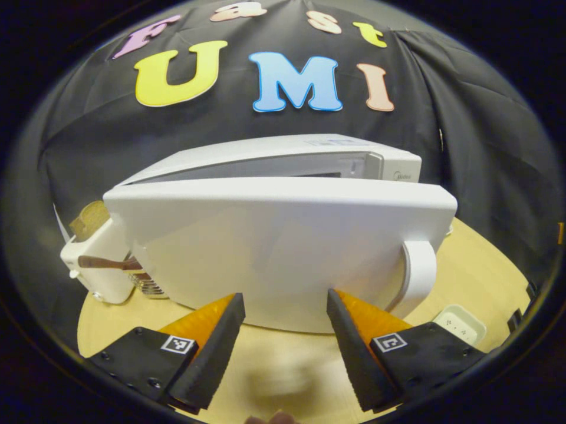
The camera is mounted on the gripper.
[request] Calculate the distance from the point at (x=335, y=182) to the door handle at (x=418, y=271). Answer in a sentence.
[reply] distance from the point at (x=335, y=182) to the door handle at (x=418, y=271) is roughly 9.1 centimeters
[request] farther from camera: the point at (x=367, y=152) than the microwave door at (x=283, y=247)?
[reply] yes
[request] Checking: how far is the door handle at (x=418, y=271) from my camera right now? Answer in a sentence.
[reply] The estimated depth of the door handle at (x=418, y=271) from the camera is 9.7 centimeters.
[request] Need the farther of the point at (x=408, y=320) and the point at (x=198, y=166) from the camera. Answer in a sentence.
[reply] Between the point at (x=408, y=320) and the point at (x=198, y=166), the more distant from the lens is the point at (x=408, y=320).
[request] Camera distance of the point at (x=293, y=252)? Answer in a sentence.
[reply] The distance from the camera to the point at (x=293, y=252) is 13.1 centimeters.
[request] How far is the point at (x=198, y=166) located from the point at (x=408, y=320)? Answer in a sentence.
[reply] Measured in 3D, the distance from the point at (x=198, y=166) to the point at (x=408, y=320) is 41.4 centimeters.
[request] is the point at (x=372, y=188) more distant from the lens than the point at (x=327, y=174)
[reply] no
[request] From the camera, how far is the point at (x=335, y=182)? Answer in a sentence.
[reply] In camera coordinates, the point at (x=335, y=182) has a depth of 11.8 centimeters.
